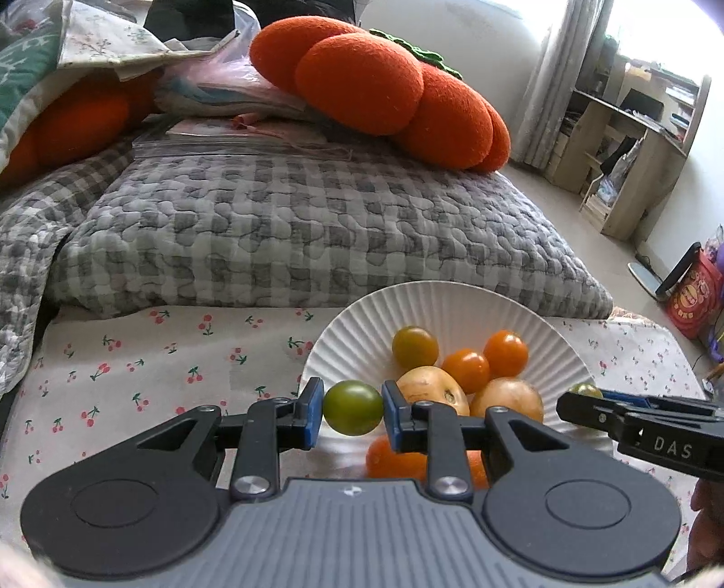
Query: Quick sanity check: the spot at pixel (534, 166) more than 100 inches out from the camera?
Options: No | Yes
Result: No
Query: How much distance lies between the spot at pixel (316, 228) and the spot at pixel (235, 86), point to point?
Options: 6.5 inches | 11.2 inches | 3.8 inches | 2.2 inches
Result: 11.2 inches
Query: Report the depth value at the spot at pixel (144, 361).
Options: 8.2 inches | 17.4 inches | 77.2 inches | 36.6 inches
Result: 8.2 inches
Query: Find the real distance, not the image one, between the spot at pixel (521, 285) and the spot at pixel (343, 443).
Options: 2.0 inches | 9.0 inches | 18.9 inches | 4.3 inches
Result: 9.0 inches
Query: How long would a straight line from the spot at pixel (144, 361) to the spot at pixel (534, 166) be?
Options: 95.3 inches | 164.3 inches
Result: 95.3 inches
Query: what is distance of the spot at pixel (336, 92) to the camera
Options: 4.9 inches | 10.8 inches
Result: 10.8 inches
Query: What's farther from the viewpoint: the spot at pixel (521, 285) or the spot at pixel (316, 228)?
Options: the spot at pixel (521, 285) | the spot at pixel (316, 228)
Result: the spot at pixel (521, 285)
